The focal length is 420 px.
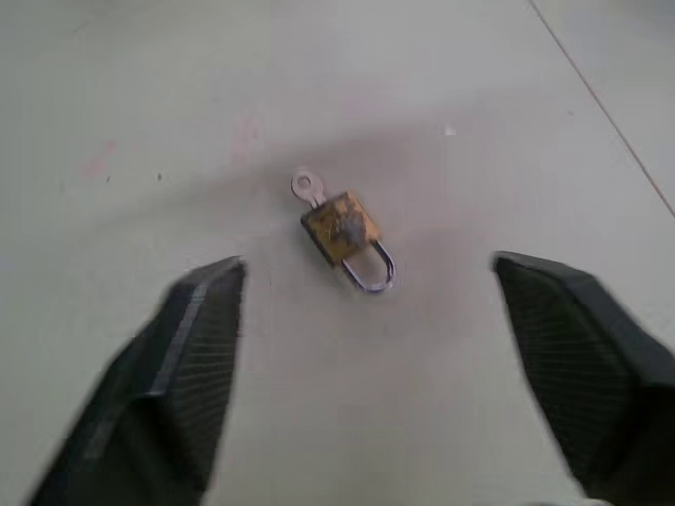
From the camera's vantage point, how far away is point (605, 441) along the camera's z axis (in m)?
0.064

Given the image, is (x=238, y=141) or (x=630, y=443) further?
(x=238, y=141)

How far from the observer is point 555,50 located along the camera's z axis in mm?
215

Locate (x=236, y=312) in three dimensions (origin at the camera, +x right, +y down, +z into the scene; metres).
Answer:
(-0.021, 0.014, 0.093)

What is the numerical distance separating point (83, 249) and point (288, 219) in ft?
0.241

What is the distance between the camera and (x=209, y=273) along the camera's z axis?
8.3cm

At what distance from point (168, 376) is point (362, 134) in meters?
0.145

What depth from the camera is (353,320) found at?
0.466 ft

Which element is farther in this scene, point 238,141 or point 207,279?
point 238,141

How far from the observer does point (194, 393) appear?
65 millimetres

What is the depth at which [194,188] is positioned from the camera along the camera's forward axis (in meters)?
0.164

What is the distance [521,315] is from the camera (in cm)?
9.0

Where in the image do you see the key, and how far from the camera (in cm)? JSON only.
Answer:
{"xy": [306, 187], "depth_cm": 16.8}

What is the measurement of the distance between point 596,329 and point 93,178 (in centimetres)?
16.7

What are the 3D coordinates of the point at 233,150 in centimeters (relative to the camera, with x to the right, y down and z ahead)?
(-4.1, -4.2, 17.2)

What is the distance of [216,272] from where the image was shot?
0.275 ft

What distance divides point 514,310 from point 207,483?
0.072 meters
